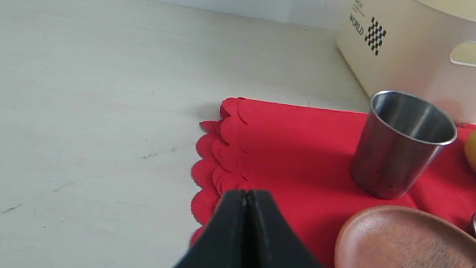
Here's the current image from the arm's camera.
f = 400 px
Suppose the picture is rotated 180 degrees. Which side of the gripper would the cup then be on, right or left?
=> Left.
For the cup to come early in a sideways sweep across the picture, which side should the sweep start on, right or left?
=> Right.
